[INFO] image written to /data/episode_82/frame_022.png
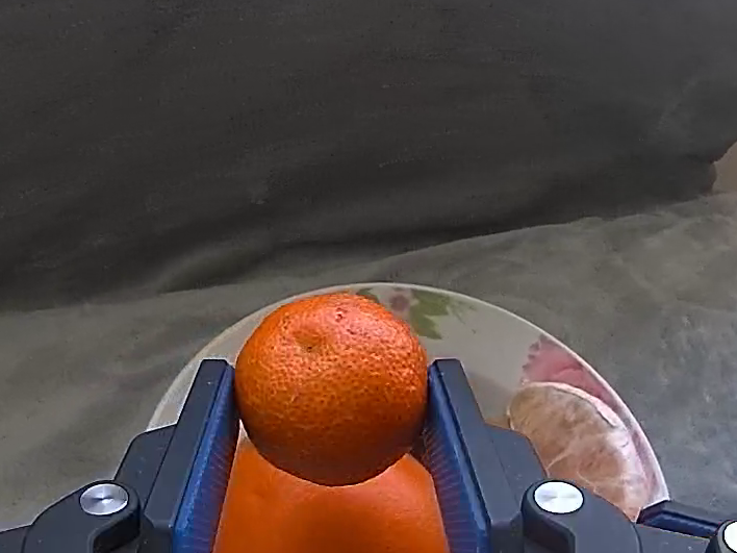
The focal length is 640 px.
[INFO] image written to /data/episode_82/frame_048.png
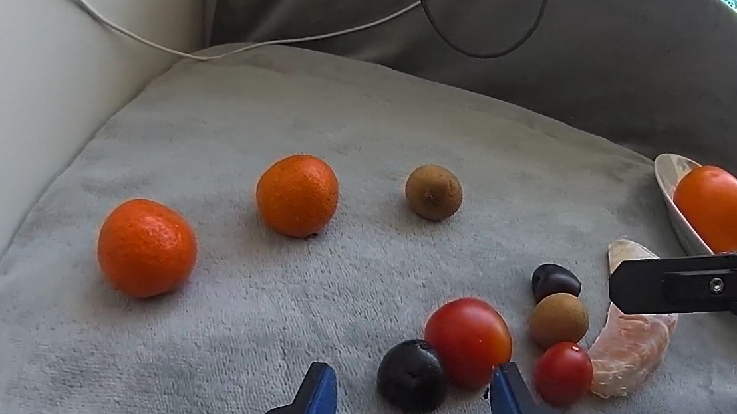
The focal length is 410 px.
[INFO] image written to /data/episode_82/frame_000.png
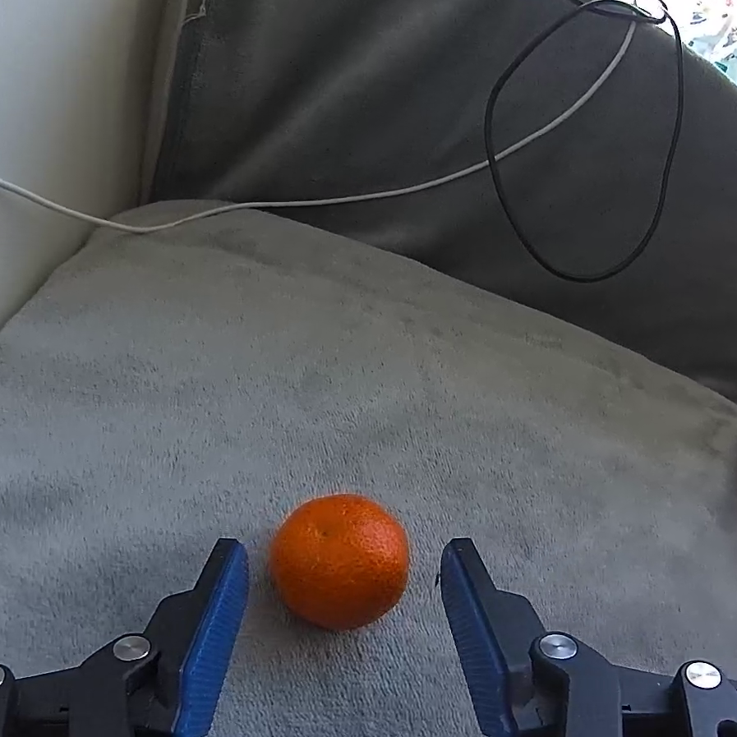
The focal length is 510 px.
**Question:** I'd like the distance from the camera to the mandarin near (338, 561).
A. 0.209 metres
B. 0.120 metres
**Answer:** B.

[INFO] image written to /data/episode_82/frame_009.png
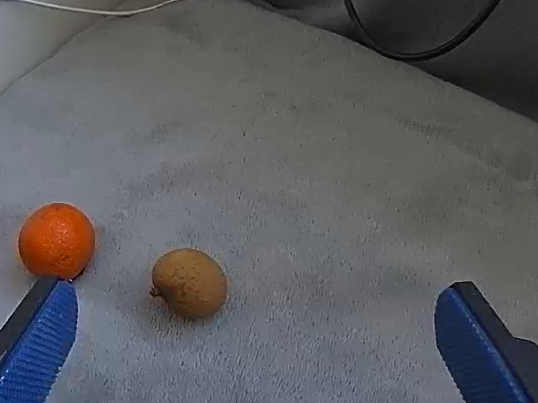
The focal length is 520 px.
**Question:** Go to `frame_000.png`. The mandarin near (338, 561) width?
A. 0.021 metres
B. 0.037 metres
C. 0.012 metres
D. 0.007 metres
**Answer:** B.

